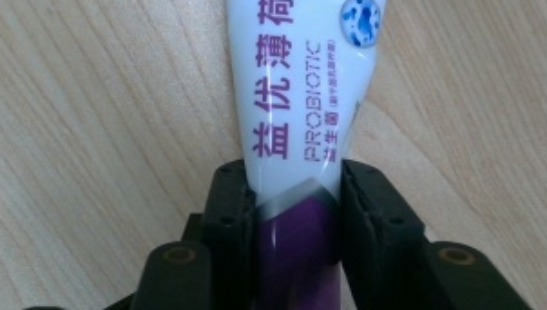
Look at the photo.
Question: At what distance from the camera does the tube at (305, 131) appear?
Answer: The tube at (305, 131) is at a depth of 3.2 inches.

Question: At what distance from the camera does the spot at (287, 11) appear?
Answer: The spot at (287, 11) is at a depth of 3.3 inches.

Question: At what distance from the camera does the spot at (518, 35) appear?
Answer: The spot at (518, 35) is at a depth of 4.8 inches.

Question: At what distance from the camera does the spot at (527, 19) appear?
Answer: The spot at (527, 19) is at a depth of 4.8 inches.

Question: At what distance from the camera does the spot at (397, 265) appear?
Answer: The spot at (397, 265) is at a depth of 2.8 inches.

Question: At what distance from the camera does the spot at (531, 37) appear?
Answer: The spot at (531, 37) is at a depth of 4.8 inches.

